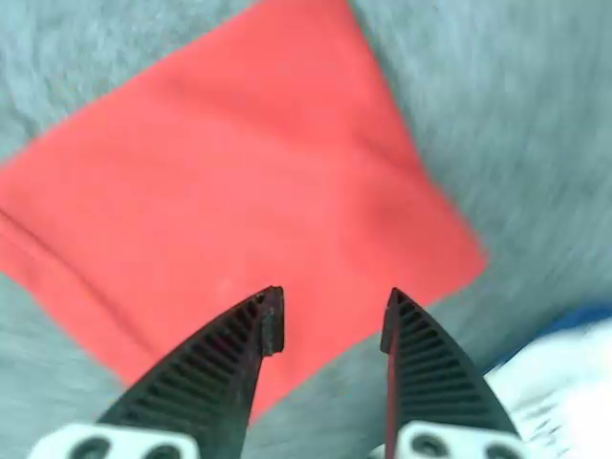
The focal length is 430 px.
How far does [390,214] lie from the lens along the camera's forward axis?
20.7 centimetres

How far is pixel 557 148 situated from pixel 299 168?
12.1 cm

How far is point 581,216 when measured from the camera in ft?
0.701

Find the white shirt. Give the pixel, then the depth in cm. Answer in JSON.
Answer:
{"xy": [564, 383], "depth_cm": 19.5}

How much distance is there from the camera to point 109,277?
20.7cm

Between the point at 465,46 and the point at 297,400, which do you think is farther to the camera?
the point at 297,400

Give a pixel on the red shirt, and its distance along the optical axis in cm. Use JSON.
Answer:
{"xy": [230, 191], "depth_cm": 19.9}

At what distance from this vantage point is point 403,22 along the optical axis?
185 millimetres

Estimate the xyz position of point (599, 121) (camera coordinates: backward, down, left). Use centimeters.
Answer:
(-20.2, -5.1, -13.3)

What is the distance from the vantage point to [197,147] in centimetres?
19.3

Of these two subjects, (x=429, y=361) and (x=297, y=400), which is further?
(x=297, y=400)

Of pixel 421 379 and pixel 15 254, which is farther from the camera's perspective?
pixel 15 254

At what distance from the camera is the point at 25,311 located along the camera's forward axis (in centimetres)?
20.9

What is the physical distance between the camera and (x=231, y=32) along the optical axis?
180mm

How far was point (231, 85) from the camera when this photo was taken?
0.610 ft

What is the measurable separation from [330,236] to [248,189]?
0.045 m

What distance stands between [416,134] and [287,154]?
6.0cm

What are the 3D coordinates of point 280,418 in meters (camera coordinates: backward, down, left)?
(-0.237, 0.103, 0.019)

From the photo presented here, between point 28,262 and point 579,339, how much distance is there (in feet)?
0.852
